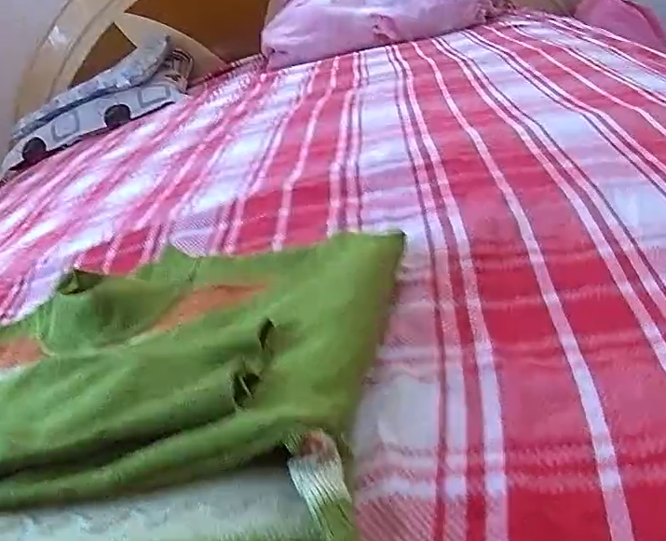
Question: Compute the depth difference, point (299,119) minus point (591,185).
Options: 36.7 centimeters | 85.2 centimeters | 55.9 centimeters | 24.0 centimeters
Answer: 36.7 centimeters

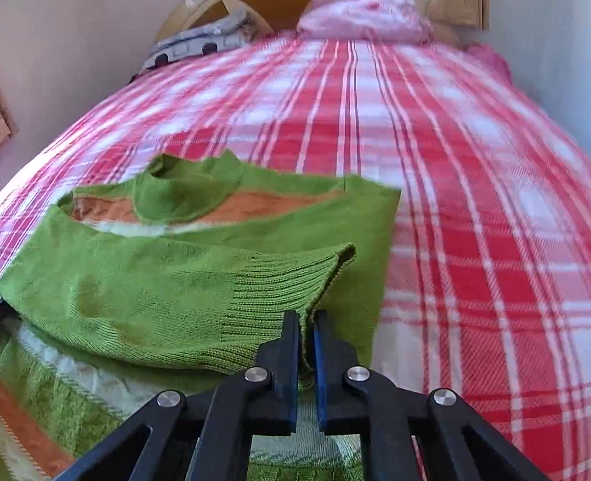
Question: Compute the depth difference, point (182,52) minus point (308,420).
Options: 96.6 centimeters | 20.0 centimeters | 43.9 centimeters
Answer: 96.6 centimeters

